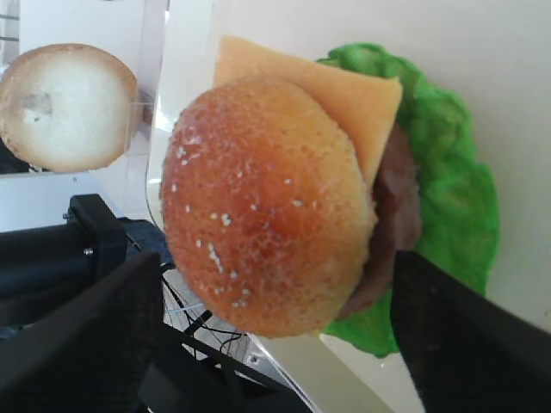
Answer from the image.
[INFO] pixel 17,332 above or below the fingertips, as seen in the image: below
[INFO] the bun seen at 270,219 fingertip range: 0.018 m
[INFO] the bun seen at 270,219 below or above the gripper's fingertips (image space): above
